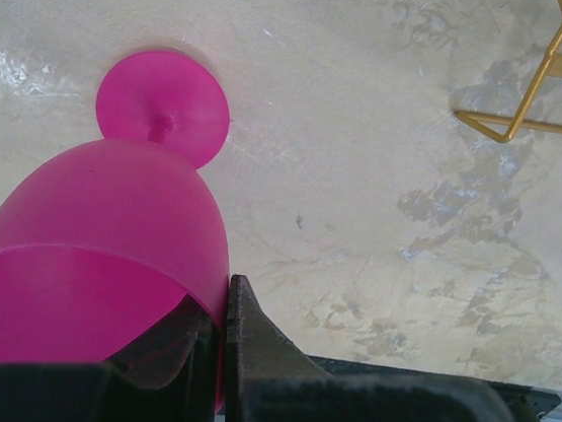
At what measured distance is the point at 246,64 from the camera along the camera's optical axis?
0.814ft

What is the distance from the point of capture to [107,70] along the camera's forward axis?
23.0 centimetres

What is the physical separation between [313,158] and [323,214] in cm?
5.0

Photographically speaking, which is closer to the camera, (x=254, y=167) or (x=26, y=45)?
(x=26, y=45)

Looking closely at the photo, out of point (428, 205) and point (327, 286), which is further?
point (327, 286)

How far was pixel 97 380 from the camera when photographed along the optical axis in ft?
0.116

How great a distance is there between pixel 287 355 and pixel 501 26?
277mm

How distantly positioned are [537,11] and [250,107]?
0.612ft

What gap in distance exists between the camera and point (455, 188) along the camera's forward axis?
348 millimetres

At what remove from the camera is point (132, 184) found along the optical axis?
0.116 meters

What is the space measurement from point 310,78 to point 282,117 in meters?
0.029

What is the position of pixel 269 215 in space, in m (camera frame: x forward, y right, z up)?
(0.317, -0.009, -0.003)

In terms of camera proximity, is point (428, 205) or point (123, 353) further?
point (428, 205)

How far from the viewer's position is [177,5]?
0.221m

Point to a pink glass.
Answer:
(97,236)

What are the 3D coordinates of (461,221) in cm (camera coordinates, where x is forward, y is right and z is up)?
(37.3, 14.9, -0.9)

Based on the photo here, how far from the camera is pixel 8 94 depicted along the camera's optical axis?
0.731ft

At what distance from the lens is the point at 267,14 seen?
236mm
